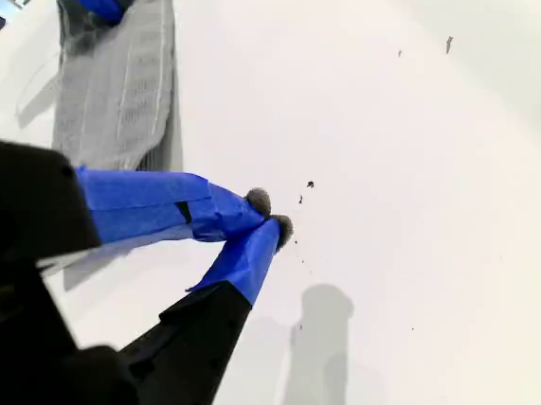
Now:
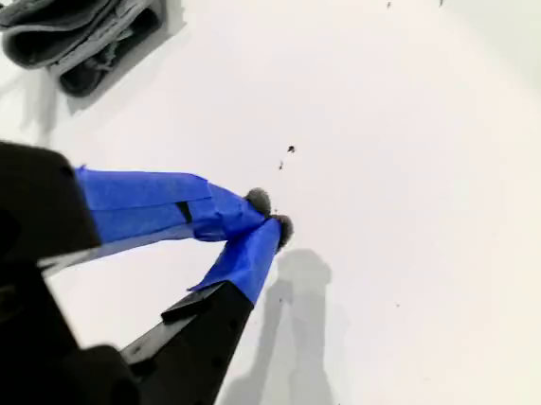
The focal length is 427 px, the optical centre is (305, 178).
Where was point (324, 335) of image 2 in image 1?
[348, 367]
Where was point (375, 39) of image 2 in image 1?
[387, 84]
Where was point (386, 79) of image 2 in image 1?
[398, 119]
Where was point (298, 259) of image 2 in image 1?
[321, 293]
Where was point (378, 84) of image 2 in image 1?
[391, 125]
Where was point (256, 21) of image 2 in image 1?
[274, 70]
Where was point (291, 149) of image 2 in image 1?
[310, 184]
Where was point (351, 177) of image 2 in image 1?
[369, 212]
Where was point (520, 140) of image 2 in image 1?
[529, 174]
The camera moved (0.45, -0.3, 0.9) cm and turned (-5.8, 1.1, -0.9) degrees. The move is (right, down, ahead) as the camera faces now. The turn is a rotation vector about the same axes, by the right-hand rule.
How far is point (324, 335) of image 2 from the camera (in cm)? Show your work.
Same point in image 1: (348, 367)
Lens distortion: small
Corrected for the turn = (348, 367) rotated by (5.8, -1.1, 0.9) degrees = (336, 318)
Parallax in y = 318 − 335 = -17 px
Pixels from centre = 318 − 178 = 140 px
Depth = (focal length × move down − pixels from centre × move ahead) ÷ parallax = (427 × (-0.3) − 140 × 0.9) ÷ (-17) = (-128.1 − 126) ÷ (-17) = -254.1 ÷ (-17) = 14.9 cm
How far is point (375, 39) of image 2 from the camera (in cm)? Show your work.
Same point in image 1: (387, 84)
Lens distortion: small
Corrected for the turn = (387, 84) rotated by (5.8, -1.1, 0.9) degrees = (383, 39)
Parallax in x = 383 − 375 = 8 px, too small to triangulate
Depth by eye ≈ 18.3 cm
